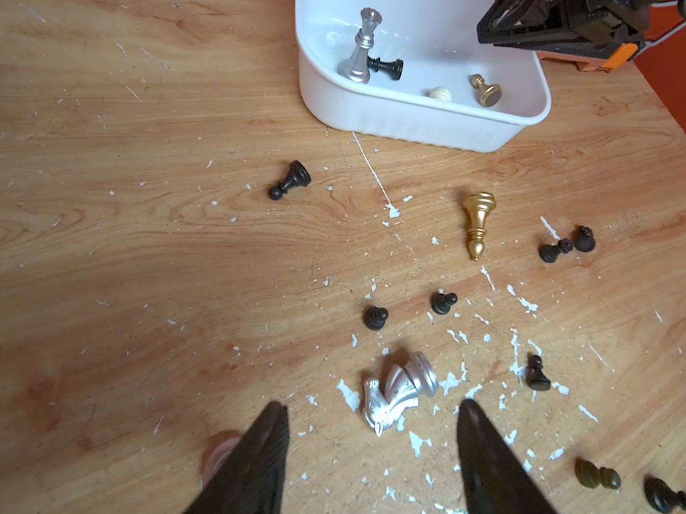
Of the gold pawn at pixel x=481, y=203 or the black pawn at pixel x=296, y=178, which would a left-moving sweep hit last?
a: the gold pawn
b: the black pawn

b

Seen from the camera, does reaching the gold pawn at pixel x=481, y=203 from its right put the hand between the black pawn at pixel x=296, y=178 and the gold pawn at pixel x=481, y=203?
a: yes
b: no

b

